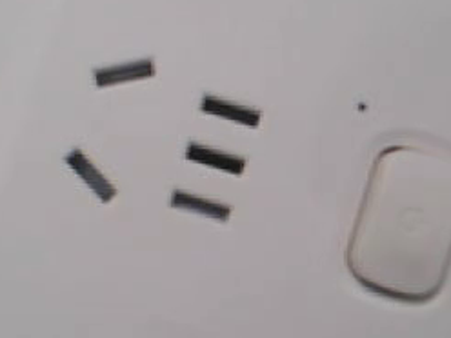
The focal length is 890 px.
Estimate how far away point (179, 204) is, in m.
0.111
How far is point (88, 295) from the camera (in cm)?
10.8
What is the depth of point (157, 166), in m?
0.110
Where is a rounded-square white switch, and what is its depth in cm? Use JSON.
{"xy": [415, 198], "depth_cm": 11.1}
